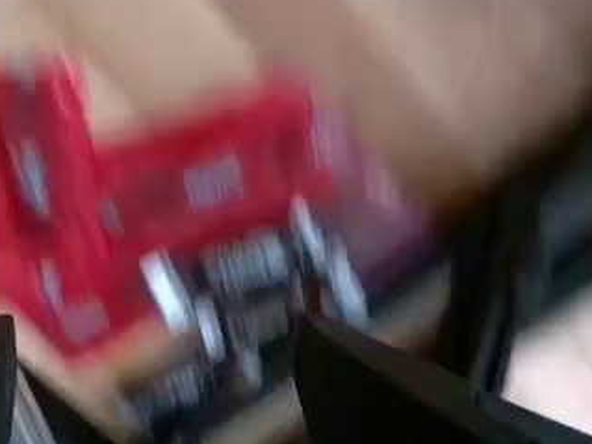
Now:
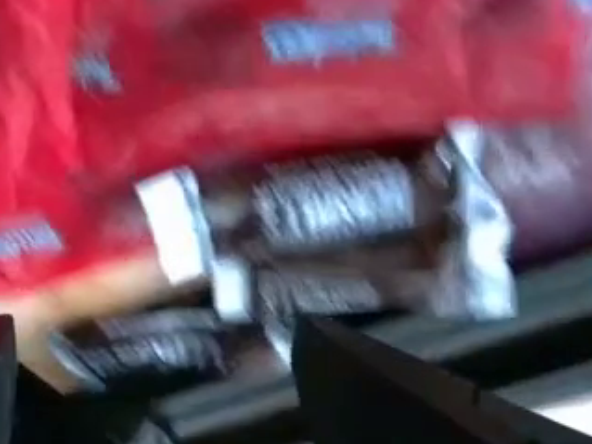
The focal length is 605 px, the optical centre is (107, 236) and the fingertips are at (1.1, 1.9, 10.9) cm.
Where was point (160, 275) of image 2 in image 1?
[168, 333]
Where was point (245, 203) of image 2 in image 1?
[198, 265]
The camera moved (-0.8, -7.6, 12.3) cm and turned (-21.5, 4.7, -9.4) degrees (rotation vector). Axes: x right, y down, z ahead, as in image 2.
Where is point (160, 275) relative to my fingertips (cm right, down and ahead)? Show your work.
Match in image 1: (168, 333)
Lens distortion: small
Corrected for the turn = (168, 333) rotated by (21.5, -4.7, 9.4) degrees = (120, 109)
Shift in y = 109 - 275 = -166 px
Pixels from centre = 109 - 236 = -127 px
Depth = (focal length * move down - pixels from centre * move ahead) / shift = (605 * (-7.6) - (-127) * 12.3) / (-166) = (-4598 - (-1562.1)) / (-166) = -3035.9 / (-166) = 18.3 cm
Right of the camera = (x - centre x) * depth / focal length = (160 - 107) * 18.3 / 605 = 1.6 cm
Down from the camera = (y - centre y) * depth / focal length = (275 - 236) * 18.3 / 605 = 1.2 cm
From the fingertips = (right, down, depth) - fingertips = (1.6, 1.2, 18.3) - (1.1, 1.9, 10.9) = (0.5, -0.7, 7.4) cm
Between the fingers? no
